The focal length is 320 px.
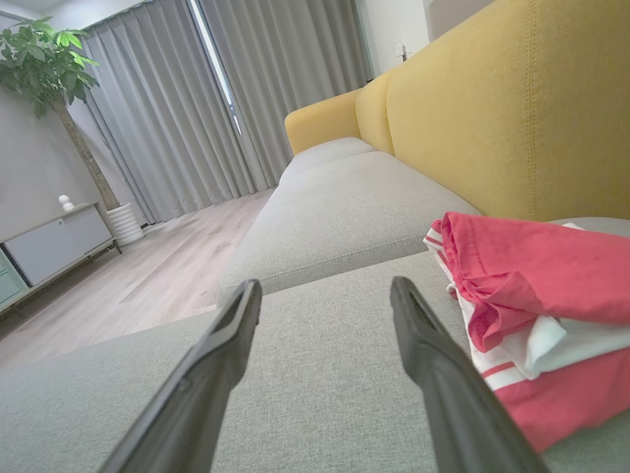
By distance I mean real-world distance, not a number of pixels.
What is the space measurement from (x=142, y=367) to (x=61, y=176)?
134.62 inches

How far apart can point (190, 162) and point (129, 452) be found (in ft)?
13.188

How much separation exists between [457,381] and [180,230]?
3231 millimetres

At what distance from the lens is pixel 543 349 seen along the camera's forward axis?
0.159 metres

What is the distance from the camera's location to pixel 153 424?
0.058m

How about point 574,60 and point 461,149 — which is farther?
point 461,149

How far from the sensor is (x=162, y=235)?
10.209 ft

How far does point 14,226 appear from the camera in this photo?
2396 mm

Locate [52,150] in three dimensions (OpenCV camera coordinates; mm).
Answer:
(-2359, -769, 2944)

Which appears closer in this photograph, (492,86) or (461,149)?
(492,86)

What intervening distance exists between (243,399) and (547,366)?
0.703 feet

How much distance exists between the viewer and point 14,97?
8.914 ft

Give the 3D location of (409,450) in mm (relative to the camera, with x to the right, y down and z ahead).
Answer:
(56, 127, 180)

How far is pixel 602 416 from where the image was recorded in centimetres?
15.3

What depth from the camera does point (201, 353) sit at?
0.255 ft

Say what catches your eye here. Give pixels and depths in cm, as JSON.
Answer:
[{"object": "potted plant", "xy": [42, 58], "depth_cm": 256.9}]

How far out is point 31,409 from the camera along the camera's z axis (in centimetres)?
34.0

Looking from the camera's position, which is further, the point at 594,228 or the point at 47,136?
the point at 47,136
